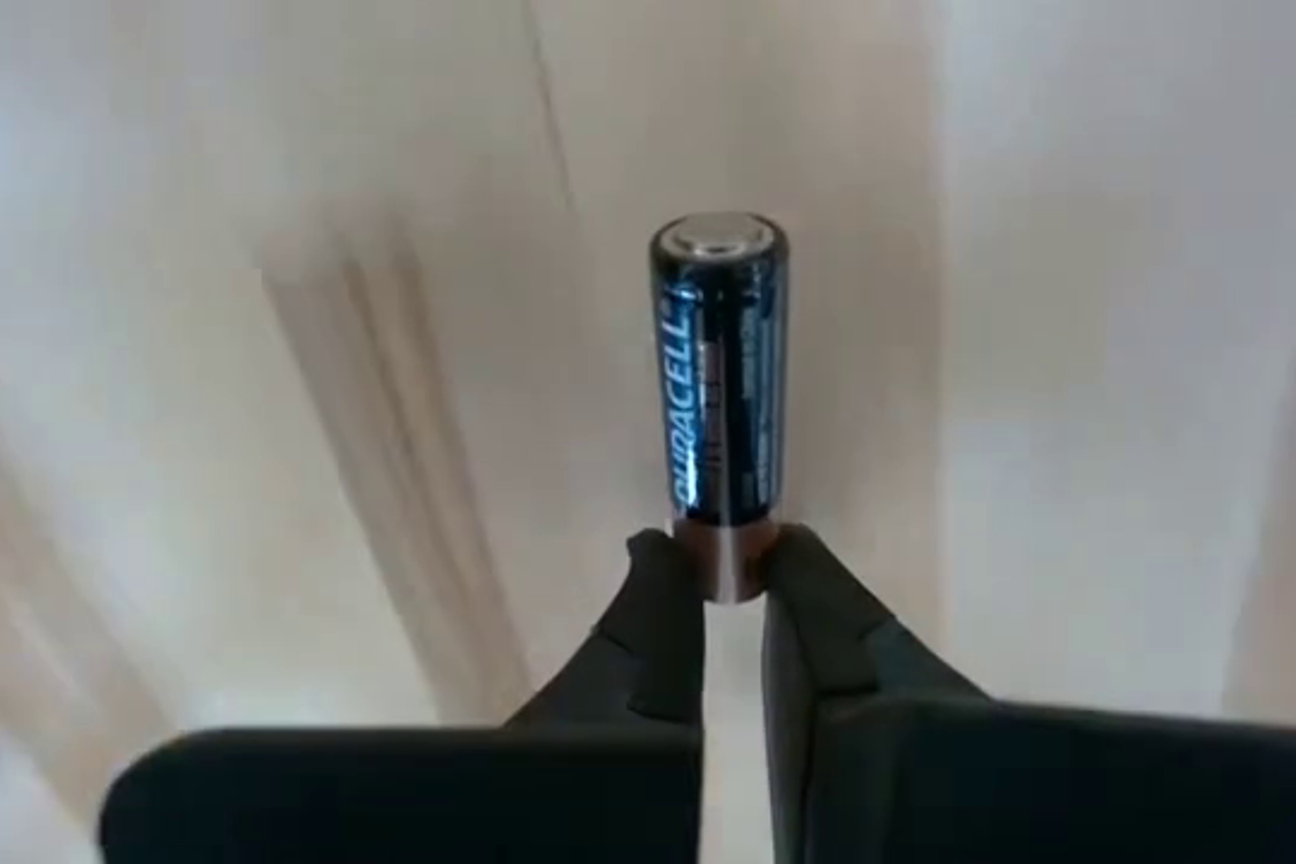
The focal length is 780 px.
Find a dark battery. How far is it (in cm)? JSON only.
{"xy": [721, 250], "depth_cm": 7.8}
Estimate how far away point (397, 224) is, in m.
0.103
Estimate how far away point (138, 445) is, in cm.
12.3
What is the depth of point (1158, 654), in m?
0.125
